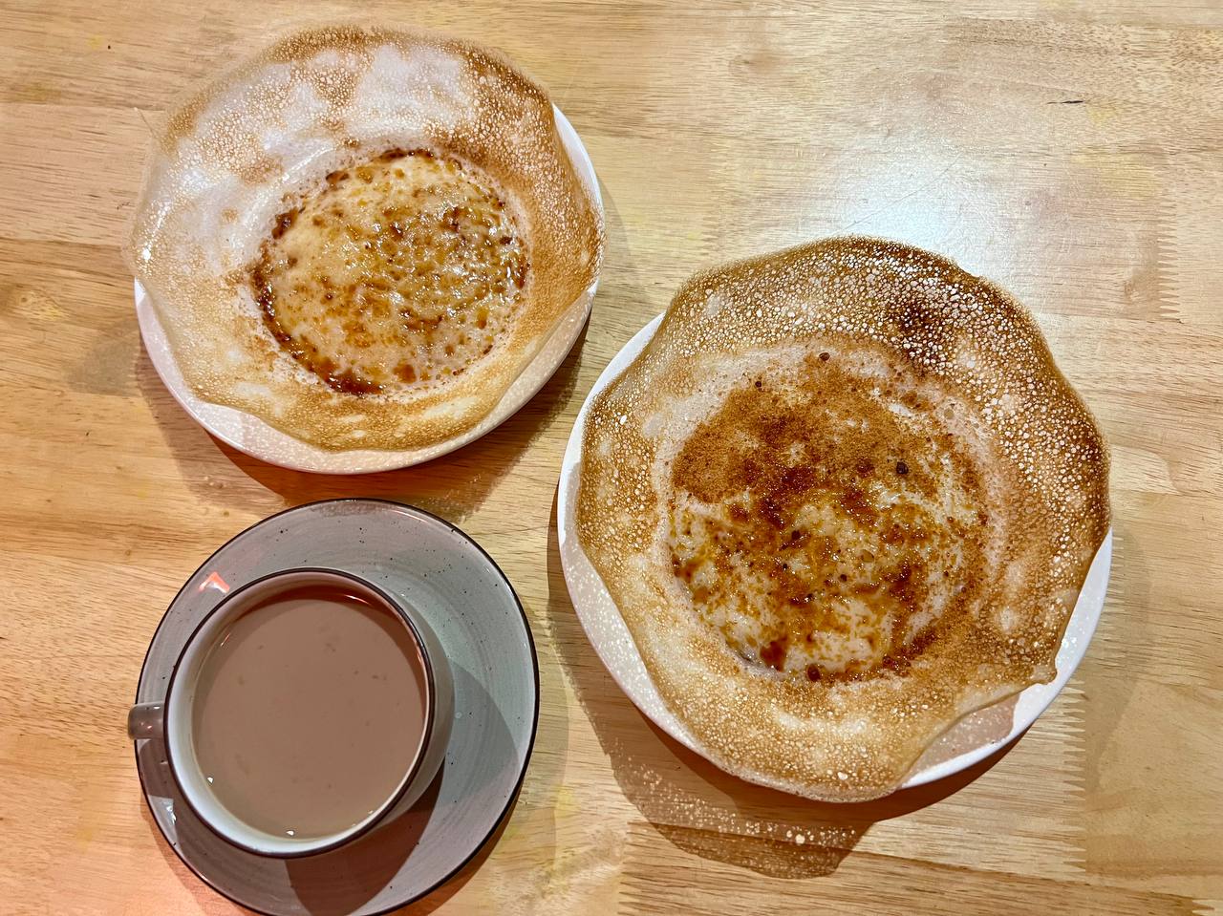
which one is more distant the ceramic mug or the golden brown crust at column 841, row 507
The golden brown crust.
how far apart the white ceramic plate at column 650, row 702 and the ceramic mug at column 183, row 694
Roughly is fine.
About 16 cm.
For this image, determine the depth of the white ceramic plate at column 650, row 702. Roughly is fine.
About 38 cm.
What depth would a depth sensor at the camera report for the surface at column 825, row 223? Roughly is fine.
About 46 cm.
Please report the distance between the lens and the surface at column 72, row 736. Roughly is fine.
About 43 cm.
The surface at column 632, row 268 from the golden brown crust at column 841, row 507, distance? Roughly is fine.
About 15 cm.
